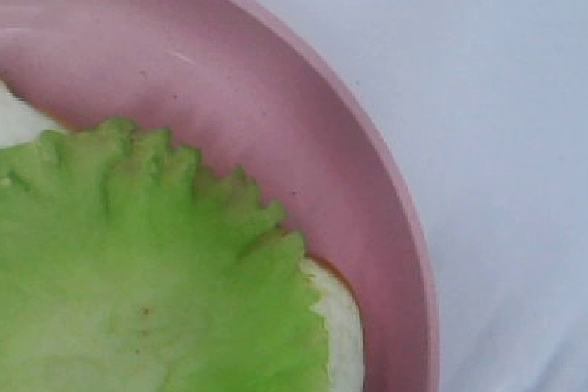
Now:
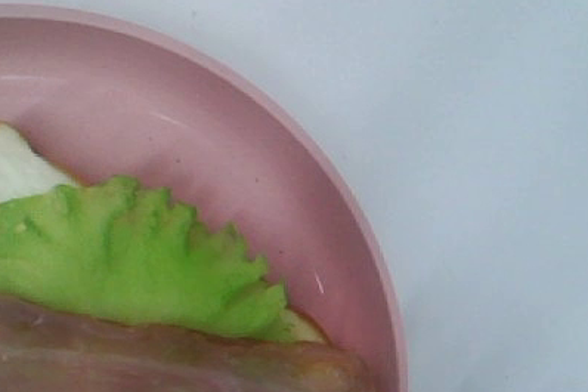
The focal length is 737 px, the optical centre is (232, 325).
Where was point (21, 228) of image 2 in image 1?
[6, 183]
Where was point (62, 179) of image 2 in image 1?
[48, 124]
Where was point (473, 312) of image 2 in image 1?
[500, 246]
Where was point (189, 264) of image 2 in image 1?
[196, 213]
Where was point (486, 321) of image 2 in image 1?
[514, 255]
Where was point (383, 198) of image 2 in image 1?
[402, 126]
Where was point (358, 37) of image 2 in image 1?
out of view
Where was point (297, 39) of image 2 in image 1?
out of view
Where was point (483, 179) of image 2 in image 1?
[510, 98]
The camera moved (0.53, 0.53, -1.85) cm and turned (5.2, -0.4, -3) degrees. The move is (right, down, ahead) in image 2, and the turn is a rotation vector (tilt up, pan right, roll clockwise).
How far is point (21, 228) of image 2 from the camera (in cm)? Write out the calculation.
Same point in image 1: (6, 183)
Lens distortion: small
With the camera's turn undone = (6, 183) rotated by (-5.2, 0.4, 3) degrees = (21, 240)
Disparity in y = 240 - 228 = 12 px
Pixels from centre = 240 - 325 = -85 px
Depth = (focal length * move down - pixels from centre * move ahead) / disparity = (737 * 0.53 - (-85) * (-1.85)) / 12 = (390.61 - 157.25) / 12 = 233.36 / 12 = 19.4 cm
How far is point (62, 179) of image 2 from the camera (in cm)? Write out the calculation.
Same point in image 1: (48, 124)
Lens distortion: small
With the camera's turn undone = (48, 124) rotated by (-5.2, 0.4, 3) degrees = (66, 186)
Disparity in y = 186 - 179 = 7 px, too small to triangulate
Estimated depth ~ 19.4 cm
